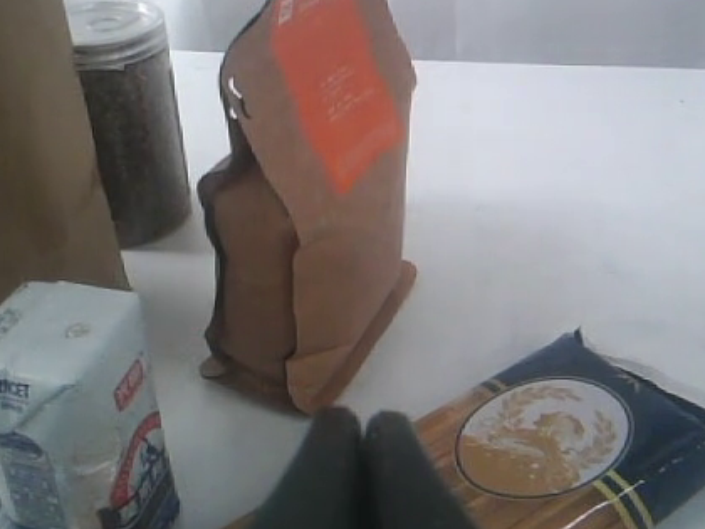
Could you estimate how far the spot at 581,225 is from the camera, in millimeters? Answer: approx. 496 mm
Straight-line distance, the spot at 395,481 to the spot at 237,383, in millimeters? Answer: approx. 300 mm
What is the distance between the camera and the spot at 395,481, in millimeters? Answer: approx. 95 mm
Next, the distance between the spot at 507,351 and the spot at 428,513. (Unit: millimeters) Answer: approx. 320 mm
